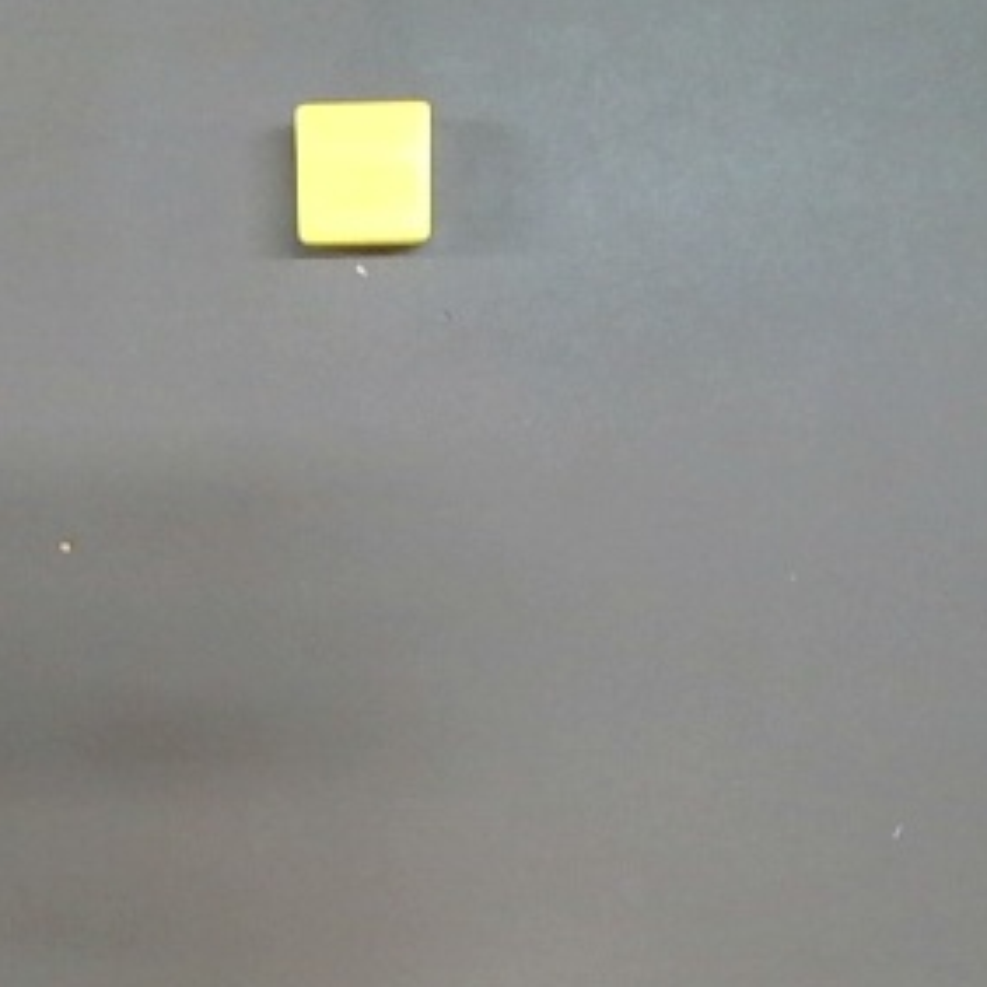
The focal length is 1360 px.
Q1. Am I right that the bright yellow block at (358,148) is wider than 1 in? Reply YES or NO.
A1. YES

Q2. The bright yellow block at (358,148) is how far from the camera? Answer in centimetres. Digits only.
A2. 51.2

